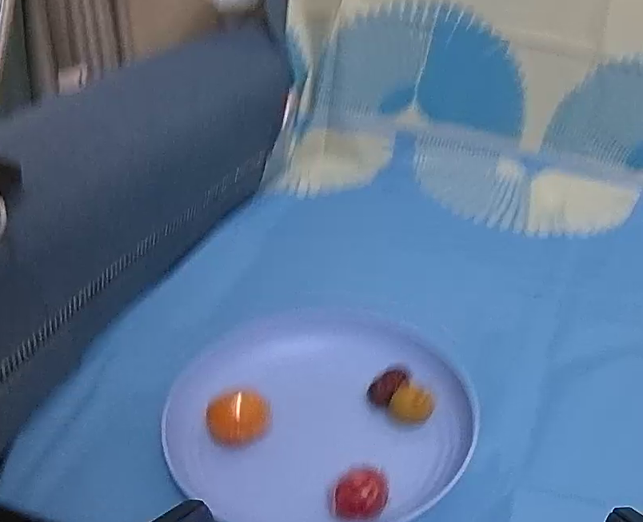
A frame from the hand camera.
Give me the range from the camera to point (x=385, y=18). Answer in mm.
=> ~687 mm
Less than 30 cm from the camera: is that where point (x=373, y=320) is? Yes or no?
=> no
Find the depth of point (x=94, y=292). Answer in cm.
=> ~46.3 cm
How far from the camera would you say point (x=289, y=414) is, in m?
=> ~0.382 m
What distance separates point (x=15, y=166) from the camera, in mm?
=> ~387 mm
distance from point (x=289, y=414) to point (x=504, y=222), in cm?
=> ~33.4 cm
